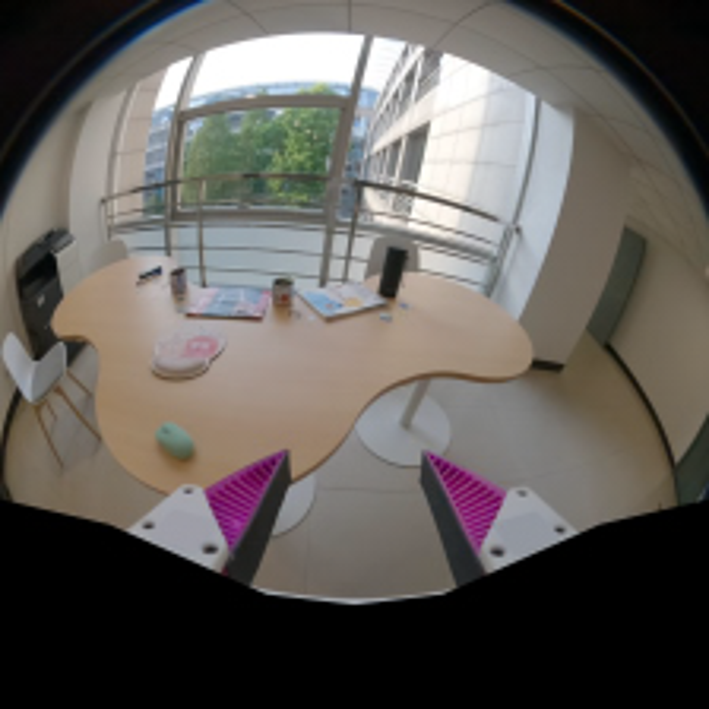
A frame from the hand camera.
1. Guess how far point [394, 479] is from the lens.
128 cm.
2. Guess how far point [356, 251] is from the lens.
219 cm.
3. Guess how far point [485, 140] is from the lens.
209 cm.
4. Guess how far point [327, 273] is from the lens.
230 cm.
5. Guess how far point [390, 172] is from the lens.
208 cm.
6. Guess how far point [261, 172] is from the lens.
174 cm.
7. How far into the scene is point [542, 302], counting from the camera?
188 cm.
